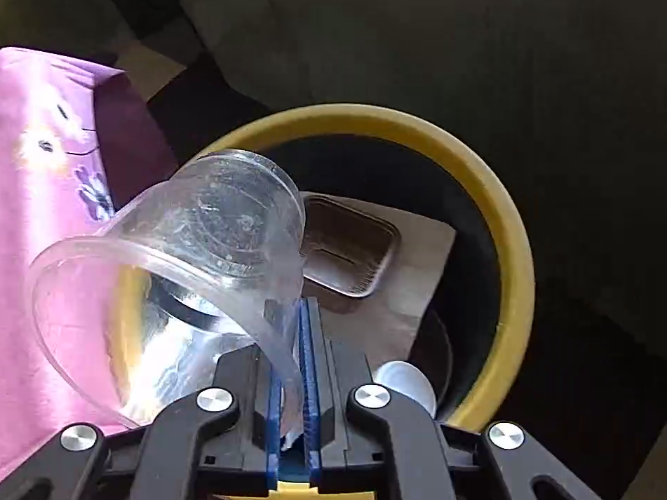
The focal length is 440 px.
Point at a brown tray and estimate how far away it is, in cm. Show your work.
Position in the image: (351, 257)
Opposite edges: (323, 289), (356, 209)
Span in the image = √((356 − 323)² + (289 − 209)²) = 87 px
Real span ≈ 5.4 cm
Depth = focal length × real span / span in the image = 440 × 5.4 / 87 = 27.3 cm
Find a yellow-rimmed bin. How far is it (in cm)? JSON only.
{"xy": [512, 240], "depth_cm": 18.6}
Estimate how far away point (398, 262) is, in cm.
25.6
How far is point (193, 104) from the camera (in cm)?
133.2
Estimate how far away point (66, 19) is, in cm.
151.6
